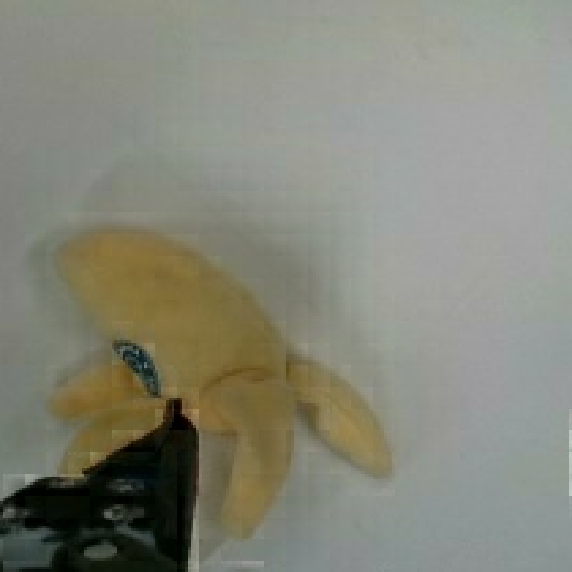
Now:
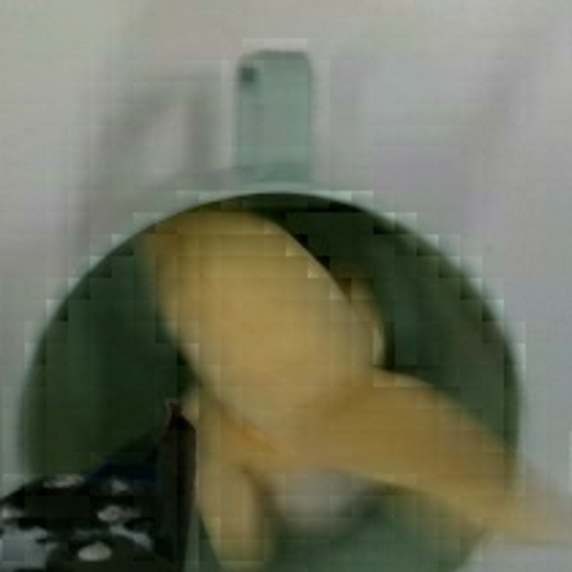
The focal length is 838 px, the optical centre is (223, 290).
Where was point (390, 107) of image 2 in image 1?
out of view
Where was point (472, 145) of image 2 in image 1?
out of view
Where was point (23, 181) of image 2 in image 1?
out of view
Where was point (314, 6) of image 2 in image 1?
out of view
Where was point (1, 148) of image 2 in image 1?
out of view
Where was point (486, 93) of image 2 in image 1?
out of view
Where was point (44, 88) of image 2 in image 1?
out of view
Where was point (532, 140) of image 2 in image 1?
out of view
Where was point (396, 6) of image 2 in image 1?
out of view
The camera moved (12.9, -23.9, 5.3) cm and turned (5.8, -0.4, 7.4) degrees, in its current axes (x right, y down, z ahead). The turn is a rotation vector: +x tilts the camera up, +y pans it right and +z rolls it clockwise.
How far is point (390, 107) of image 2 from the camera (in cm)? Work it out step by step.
Same point in image 1: out of view, so can't triangulate
Depth by eye ≈ 27.2 cm
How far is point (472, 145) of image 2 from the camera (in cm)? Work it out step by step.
Same point in image 1: out of view, so can't triangulate
Depth by eye ≈ 26.9 cm
